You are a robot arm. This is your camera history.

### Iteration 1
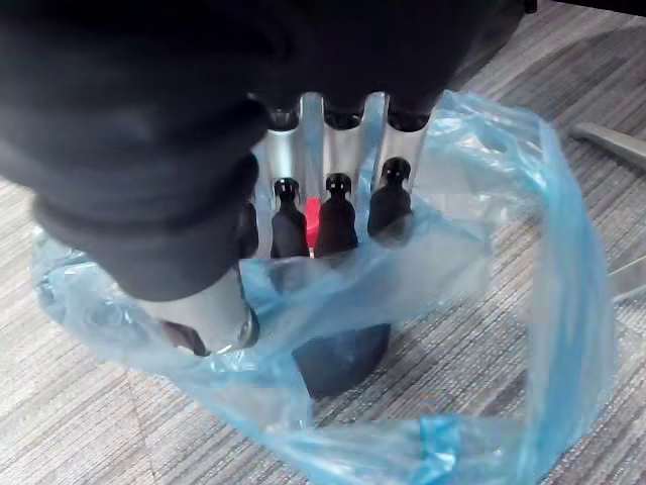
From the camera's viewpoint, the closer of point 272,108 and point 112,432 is point 272,108.

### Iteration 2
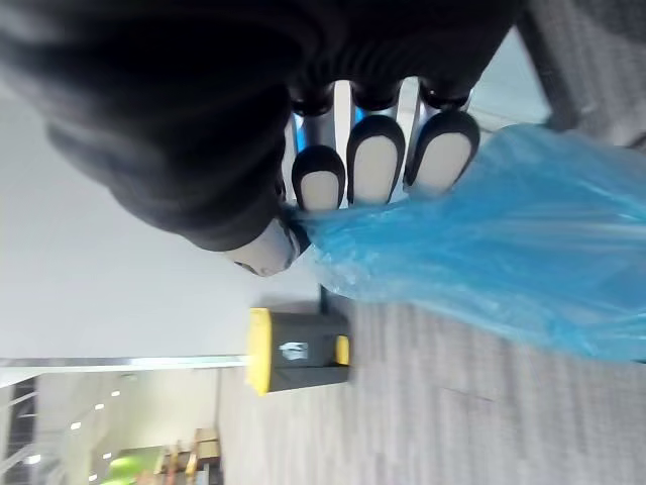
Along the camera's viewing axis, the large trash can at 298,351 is 144.6 cm out.
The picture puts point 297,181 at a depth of 9.5 cm.
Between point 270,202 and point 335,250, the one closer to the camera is point 270,202.
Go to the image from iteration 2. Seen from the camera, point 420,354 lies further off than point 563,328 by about 82.2 cm.
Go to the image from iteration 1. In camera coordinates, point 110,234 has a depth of 5.7 cm.
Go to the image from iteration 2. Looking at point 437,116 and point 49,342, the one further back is point 49,342.
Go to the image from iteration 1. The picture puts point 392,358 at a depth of 32.8 cm.
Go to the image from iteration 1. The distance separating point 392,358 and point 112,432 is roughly 36.0 cm.
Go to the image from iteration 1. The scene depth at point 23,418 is 42.3 cm.
